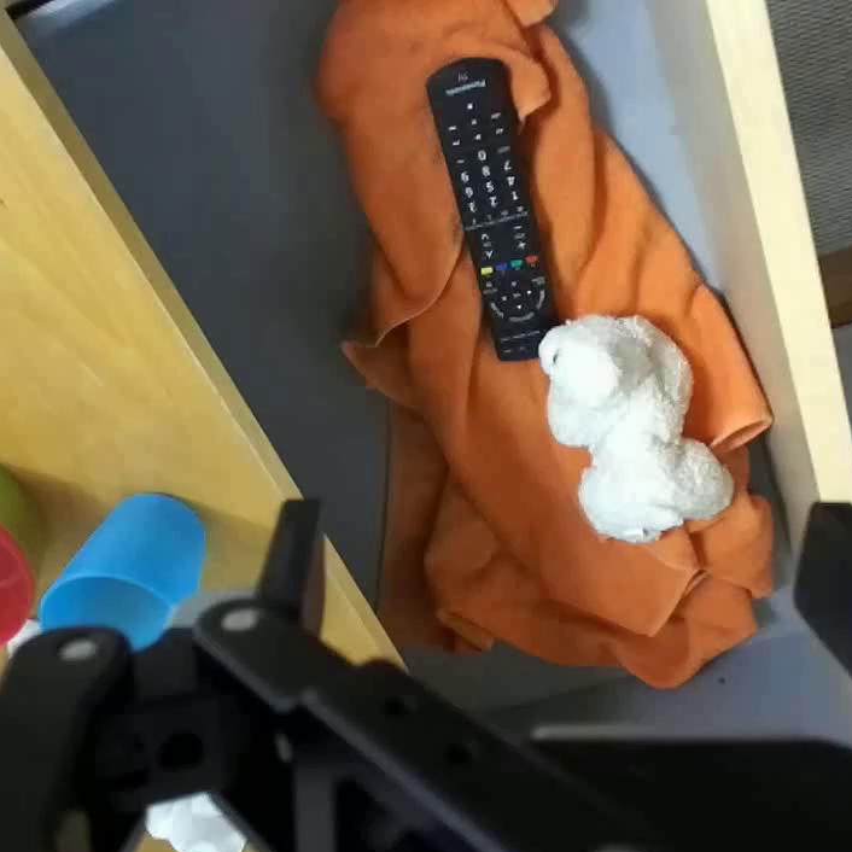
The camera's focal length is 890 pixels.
Tell me how long the white tissue @ (x=655, y=484) is, end to end. No need to be exact. -> 160 mm
How much is the width of the white tissue @ (x=655, y=484)? No need to be exact. -> 88 mm
In this picture, how far from the camera is the white tissue @ (x=655, y=484)? No need to be exact. -> 611 mm
How far apart, point to point, are the white tissue @ (x=655, y=484) and the blue cup @ (x=120, y=589)? No need to be exact. -> 361 mm
